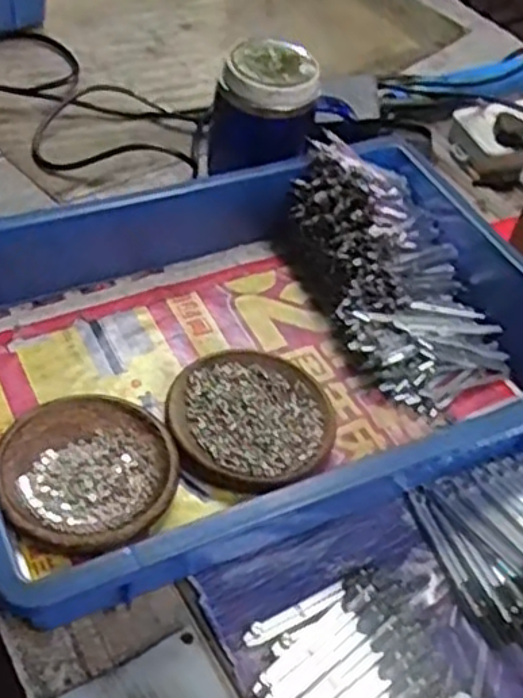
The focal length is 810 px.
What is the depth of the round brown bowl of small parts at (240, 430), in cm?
56.8
